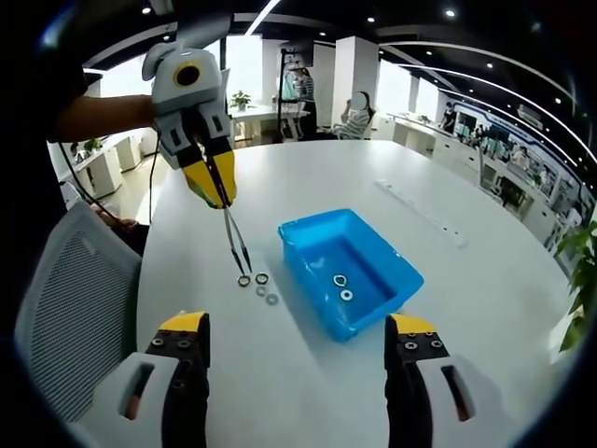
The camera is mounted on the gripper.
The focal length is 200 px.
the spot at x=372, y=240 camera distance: 10.4 inches
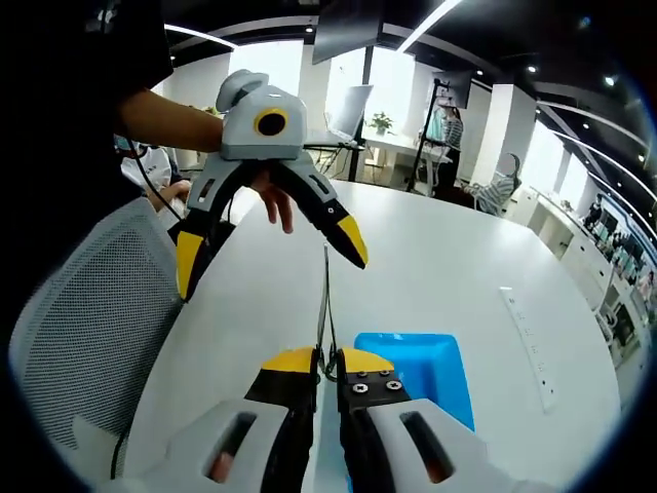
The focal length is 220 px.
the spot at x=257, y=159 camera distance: 7.1 inches
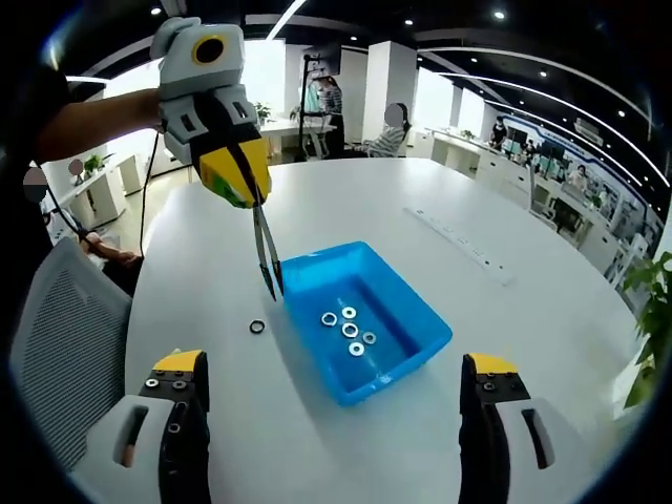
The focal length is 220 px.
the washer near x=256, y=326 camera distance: 9.2 inches
